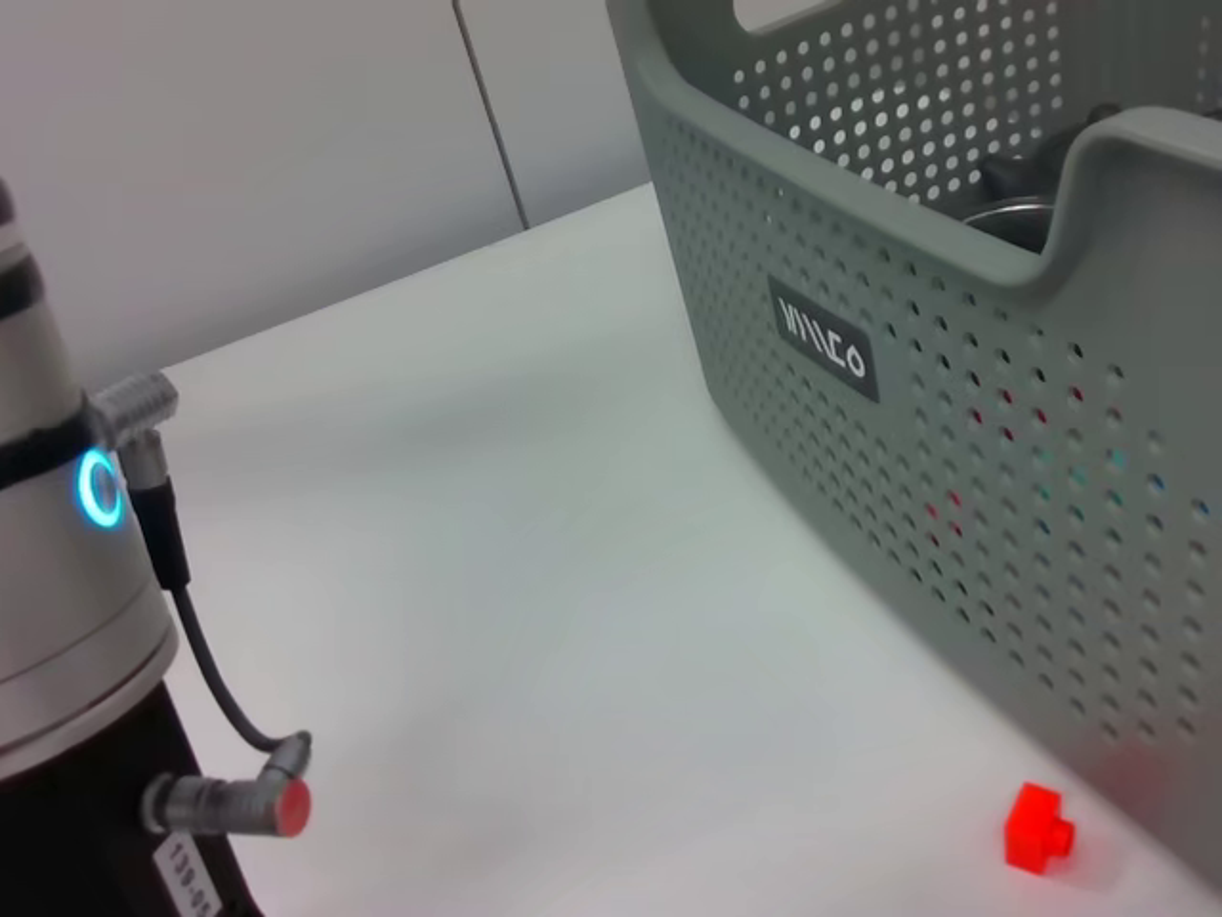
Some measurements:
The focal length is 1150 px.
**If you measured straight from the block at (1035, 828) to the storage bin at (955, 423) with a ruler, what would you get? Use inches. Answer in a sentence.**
A string stretched from the block at (1035, 828) to the storage bin at (955, 423) would measure 4 in.

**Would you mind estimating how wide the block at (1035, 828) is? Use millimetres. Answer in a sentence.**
The width of the block at (1035, 828) is 17 mm.

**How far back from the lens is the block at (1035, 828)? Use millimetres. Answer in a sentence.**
The distance from the camera to the block at (1035, 828) is 285 mm.

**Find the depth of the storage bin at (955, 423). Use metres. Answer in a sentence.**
The camera is separated from the storage bin at (955, 423) by 0.27 m.

